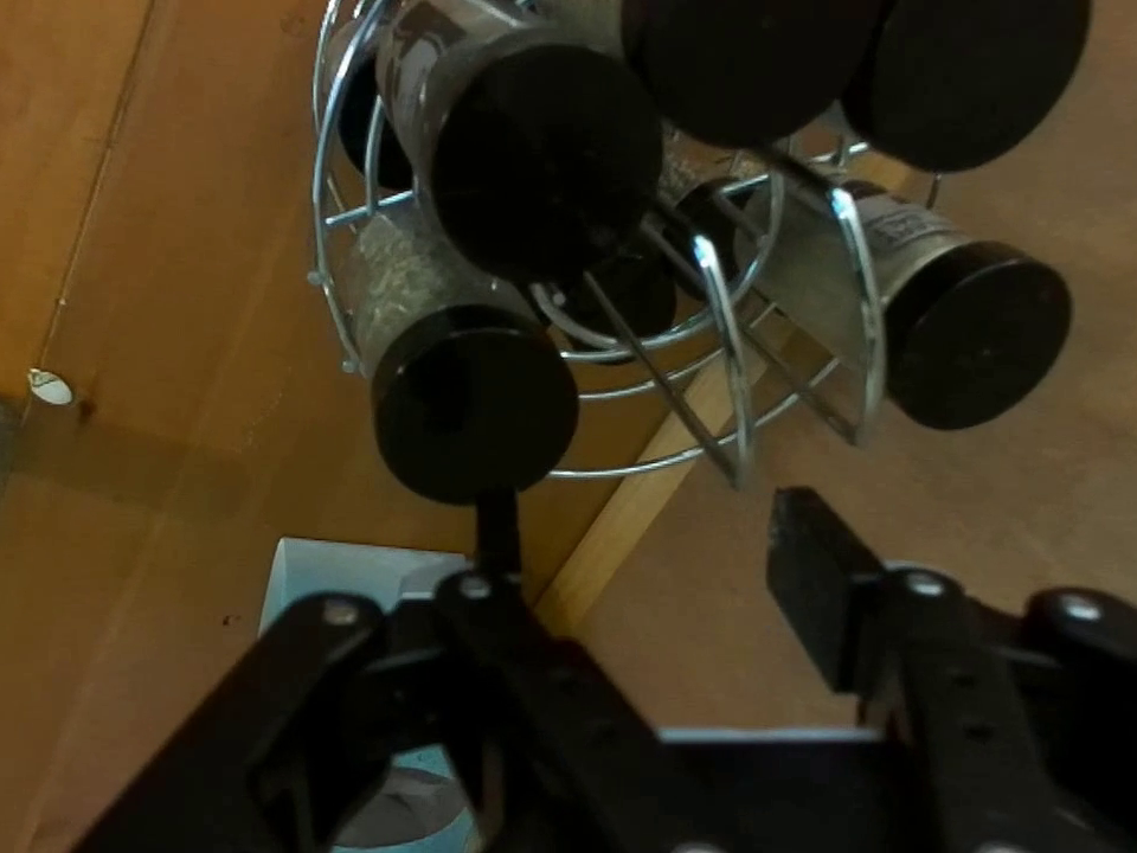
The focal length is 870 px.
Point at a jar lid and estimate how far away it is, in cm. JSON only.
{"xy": [474, 389], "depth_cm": 16.7}
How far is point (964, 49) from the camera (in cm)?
15.5
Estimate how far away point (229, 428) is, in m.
0.42
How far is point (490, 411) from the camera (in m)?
0.17
